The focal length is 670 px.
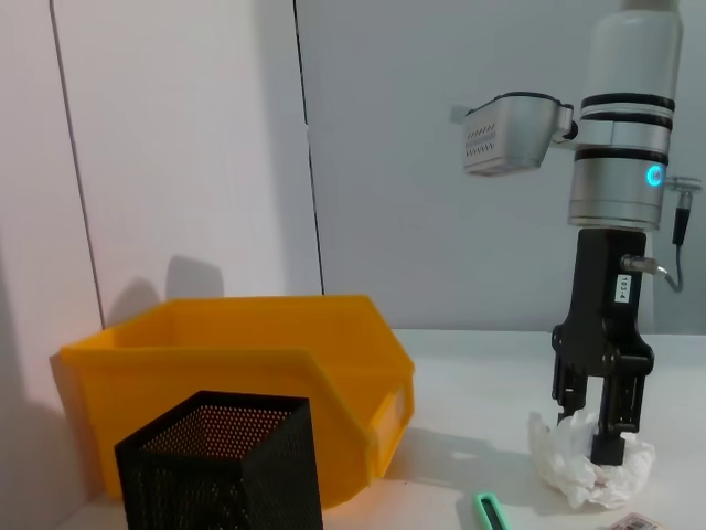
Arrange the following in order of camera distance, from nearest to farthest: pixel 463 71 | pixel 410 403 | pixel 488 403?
pixel 410 403
pixel 488 403
pixel 463 71

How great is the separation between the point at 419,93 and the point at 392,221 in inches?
6.43

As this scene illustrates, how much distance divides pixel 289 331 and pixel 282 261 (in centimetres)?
27.0

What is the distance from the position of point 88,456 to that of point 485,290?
517 millimetres

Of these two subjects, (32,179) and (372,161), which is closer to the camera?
(32,179)

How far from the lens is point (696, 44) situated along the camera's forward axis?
0.824 meters

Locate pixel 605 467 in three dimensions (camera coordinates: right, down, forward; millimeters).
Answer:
(165, 127, 432)

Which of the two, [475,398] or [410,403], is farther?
[475,398]

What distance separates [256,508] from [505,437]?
0.291 meters

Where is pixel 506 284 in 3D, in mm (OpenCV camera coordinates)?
(202, 21, 840)

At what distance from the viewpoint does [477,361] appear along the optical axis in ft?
2.399

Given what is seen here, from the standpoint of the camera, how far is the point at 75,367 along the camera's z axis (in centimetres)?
47.1

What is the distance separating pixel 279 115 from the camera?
0.811 meters

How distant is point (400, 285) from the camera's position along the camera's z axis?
0.887 meters

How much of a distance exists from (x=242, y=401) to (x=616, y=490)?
0.246 meters

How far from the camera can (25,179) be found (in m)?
0.455

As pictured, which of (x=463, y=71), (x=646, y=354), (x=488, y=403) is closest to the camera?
(x=646, y=354)

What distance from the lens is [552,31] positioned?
0.766 meters

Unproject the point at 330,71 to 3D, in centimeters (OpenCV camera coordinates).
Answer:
(-1.8, -24.9, 85.5)

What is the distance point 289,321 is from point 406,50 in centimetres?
42.2

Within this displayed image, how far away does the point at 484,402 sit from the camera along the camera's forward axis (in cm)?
61.8

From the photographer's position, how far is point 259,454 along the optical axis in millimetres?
313

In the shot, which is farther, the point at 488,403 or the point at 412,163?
the point at 412,163
